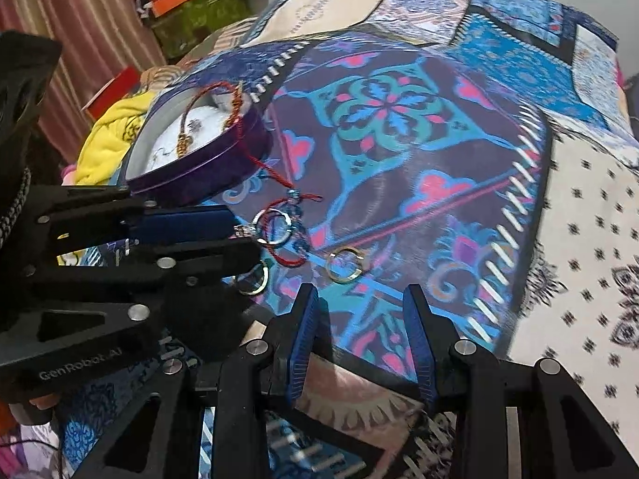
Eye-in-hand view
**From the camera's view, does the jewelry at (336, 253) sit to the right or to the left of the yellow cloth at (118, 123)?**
right

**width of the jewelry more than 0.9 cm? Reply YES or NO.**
YES

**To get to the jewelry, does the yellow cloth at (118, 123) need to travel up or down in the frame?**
down

